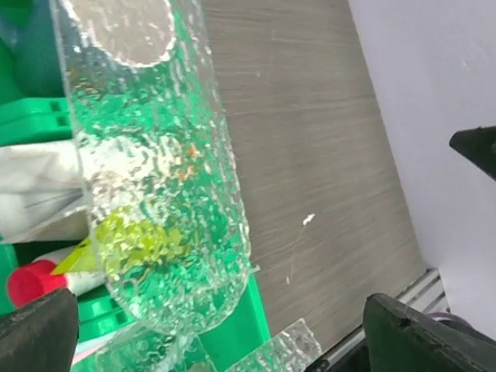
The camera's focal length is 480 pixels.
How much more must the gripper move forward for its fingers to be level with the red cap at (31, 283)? ~0.070m
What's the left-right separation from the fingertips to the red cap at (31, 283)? left by 0.105m
